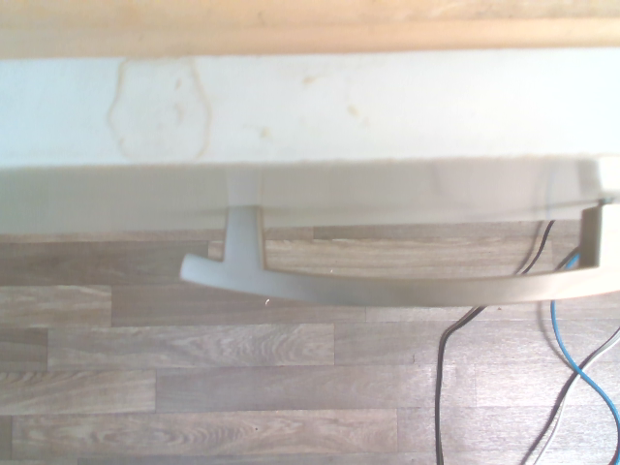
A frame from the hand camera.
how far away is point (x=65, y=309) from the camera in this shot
Approx. 36.2 inches.
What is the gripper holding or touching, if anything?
nothing that can be seen; no gripper is in view
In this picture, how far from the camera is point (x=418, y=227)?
Approx. 36.8 inches.
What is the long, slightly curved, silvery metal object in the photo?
a drawer or door handle
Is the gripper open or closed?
The gripper can't be seen in this photo, so there's no telling.
